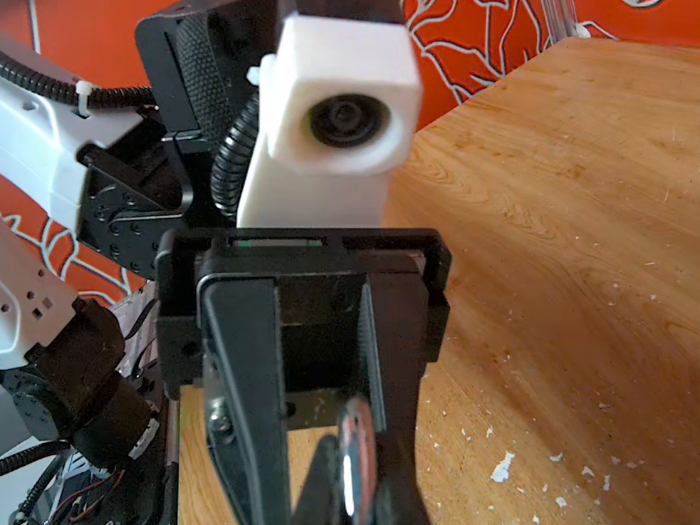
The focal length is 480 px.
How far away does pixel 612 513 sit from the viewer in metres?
0.279

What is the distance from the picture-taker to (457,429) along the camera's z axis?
1.164ft

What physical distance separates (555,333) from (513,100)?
0.412 meters

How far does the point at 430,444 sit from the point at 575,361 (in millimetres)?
115

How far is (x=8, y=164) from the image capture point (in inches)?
9.97

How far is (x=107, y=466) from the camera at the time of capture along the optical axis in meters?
0.454

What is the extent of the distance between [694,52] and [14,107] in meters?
0.691

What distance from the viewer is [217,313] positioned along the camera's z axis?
0.461 feet

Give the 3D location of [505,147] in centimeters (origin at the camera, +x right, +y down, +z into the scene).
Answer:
(19.6, -13.7, 58.6)

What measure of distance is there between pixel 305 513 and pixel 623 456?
0.918 ft

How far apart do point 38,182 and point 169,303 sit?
0.465 ft

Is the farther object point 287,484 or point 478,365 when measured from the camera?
point 478,365

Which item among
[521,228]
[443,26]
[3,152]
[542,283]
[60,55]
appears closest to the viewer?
[3,152]

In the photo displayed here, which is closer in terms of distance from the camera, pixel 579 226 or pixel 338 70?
pixel 338 70

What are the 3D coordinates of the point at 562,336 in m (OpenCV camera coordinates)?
(0.158, 0.049, 0.366)

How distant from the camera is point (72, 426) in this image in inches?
16.42

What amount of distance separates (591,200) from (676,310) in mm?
142

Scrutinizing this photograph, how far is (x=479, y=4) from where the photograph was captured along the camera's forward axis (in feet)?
2.379

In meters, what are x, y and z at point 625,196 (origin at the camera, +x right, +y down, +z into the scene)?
(0.255, -0.059, 0.436)

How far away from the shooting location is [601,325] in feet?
1.175

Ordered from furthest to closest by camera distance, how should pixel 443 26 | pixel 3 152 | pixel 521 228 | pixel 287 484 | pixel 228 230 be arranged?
pixel 443 26, pixel 521 228, pixel 3 152, pixel 228 230, pixel 287 484

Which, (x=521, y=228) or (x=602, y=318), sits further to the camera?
(x=521, y=228)

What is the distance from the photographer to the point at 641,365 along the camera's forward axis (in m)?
0.325
